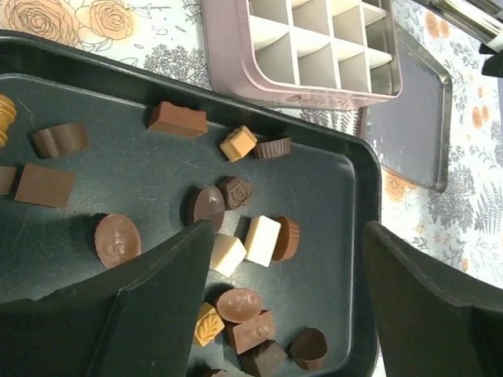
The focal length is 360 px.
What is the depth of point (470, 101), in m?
0.598
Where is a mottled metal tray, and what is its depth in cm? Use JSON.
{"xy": [405, 127], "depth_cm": 45.4}
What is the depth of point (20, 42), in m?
0.182
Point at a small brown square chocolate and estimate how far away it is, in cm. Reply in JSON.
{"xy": [45, 187], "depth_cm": 18.9}
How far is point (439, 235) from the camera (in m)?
0.496
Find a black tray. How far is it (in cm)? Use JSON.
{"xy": [15, 245], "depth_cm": 19.2}
